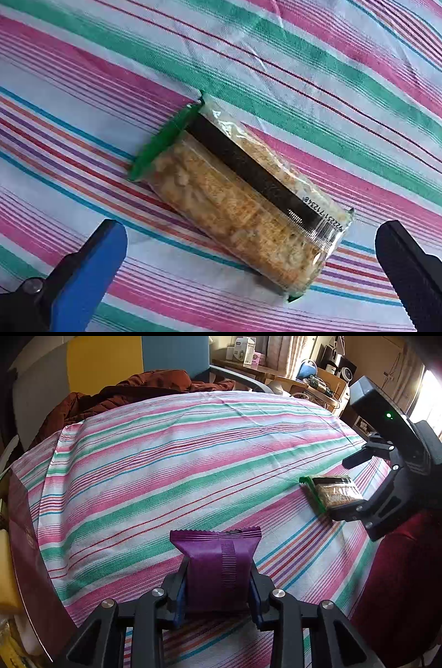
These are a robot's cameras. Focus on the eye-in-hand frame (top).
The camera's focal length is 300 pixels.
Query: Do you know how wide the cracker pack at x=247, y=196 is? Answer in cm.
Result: roughly 4.9 cm
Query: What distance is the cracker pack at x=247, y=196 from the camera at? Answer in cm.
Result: It's about 13.0 cm away.
